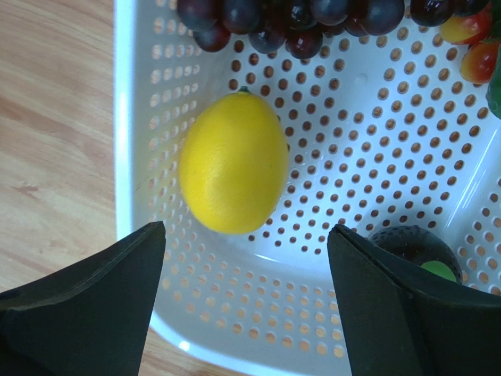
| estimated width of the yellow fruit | 63 millimeters. |
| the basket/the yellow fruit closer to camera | The yellow fruit. |
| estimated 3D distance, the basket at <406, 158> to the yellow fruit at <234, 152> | 128 millimeters. |
